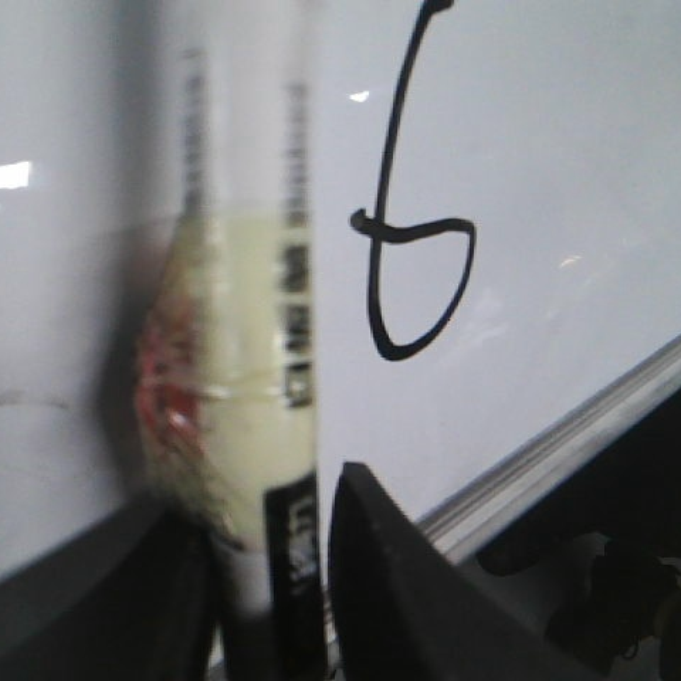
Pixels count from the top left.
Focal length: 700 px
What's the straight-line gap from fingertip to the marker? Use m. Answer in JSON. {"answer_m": 0.04}
